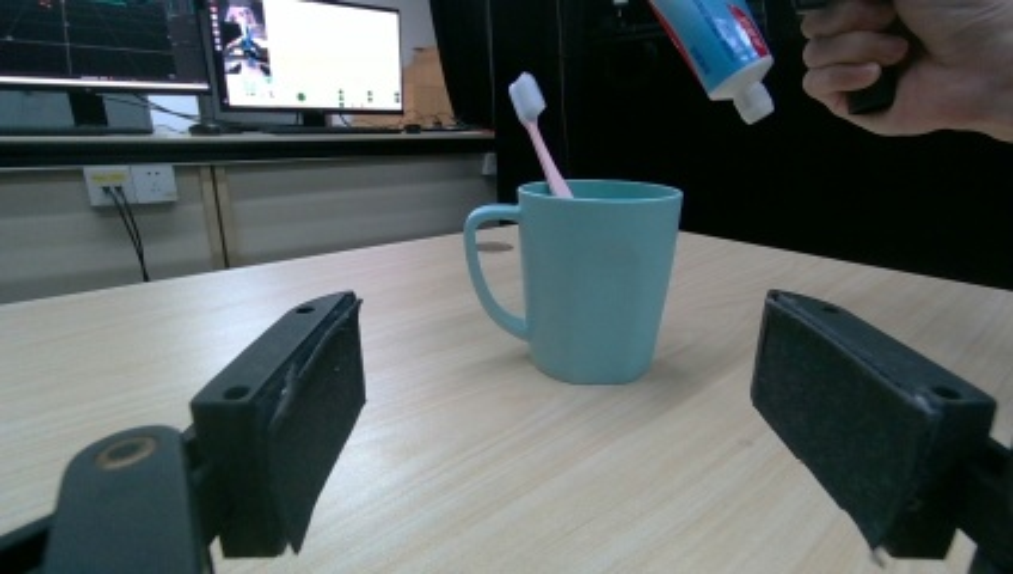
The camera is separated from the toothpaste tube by 28 cm.
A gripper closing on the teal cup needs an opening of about 11 cm.
